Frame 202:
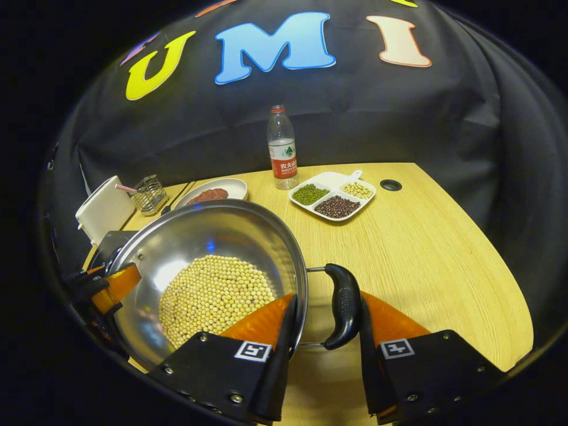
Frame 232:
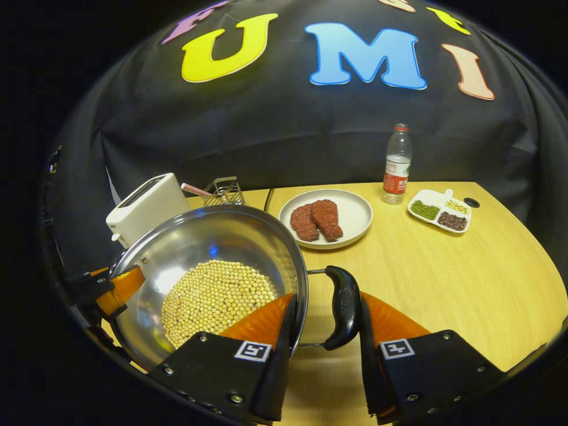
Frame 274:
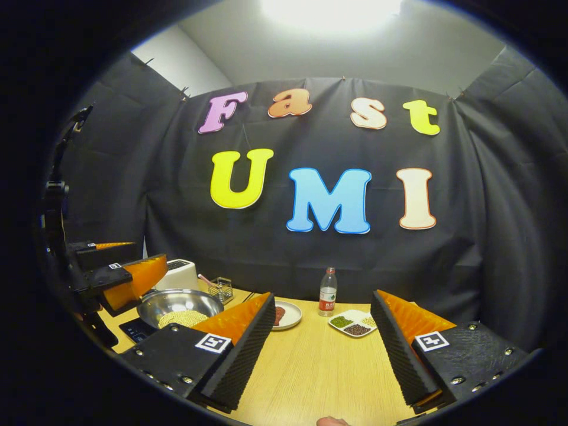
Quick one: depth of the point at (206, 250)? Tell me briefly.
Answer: 34.8 in.
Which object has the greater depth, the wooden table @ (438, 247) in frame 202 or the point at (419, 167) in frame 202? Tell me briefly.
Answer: The point at (419, 167) in frame 202, I'd say.
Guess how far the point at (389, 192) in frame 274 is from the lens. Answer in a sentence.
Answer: It's about 27.0 in away.
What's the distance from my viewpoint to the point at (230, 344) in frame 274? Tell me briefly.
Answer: Around 2.6 in.
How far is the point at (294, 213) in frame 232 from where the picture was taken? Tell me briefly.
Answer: Roughly 16.8 in.
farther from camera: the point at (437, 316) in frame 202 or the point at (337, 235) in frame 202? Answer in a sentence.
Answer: The point at (337, 235) in frame 202 is the more distant one.
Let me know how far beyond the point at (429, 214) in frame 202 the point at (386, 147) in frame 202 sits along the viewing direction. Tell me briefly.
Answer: Something like 6.7 in.
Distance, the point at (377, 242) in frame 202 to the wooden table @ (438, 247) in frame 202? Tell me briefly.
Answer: approx 4.3 in
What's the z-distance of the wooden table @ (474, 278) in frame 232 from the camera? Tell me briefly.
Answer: Somewhere near 7.3 in.
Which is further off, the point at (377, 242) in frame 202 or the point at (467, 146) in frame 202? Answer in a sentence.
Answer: It's the point at (467, 146) in frame 202.
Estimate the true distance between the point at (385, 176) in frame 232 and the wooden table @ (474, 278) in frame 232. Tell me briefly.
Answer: Around 13.3 in.
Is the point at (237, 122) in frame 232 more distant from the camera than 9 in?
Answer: Yep
